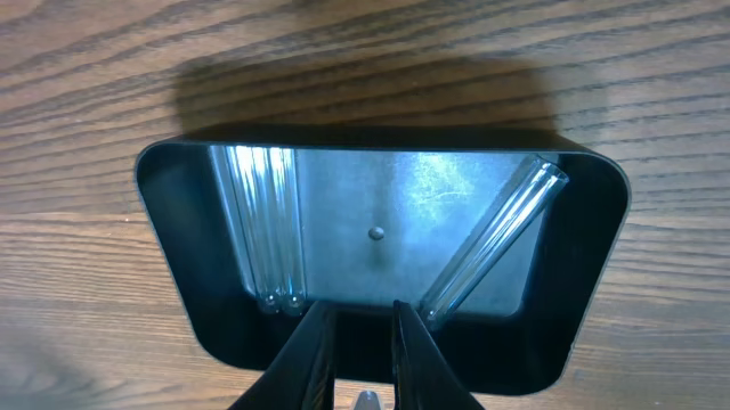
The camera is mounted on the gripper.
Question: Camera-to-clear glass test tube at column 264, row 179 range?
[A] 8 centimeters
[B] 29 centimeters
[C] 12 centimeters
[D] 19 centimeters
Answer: D

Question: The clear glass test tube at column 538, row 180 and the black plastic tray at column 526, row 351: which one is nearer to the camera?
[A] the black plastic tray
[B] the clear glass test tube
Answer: B

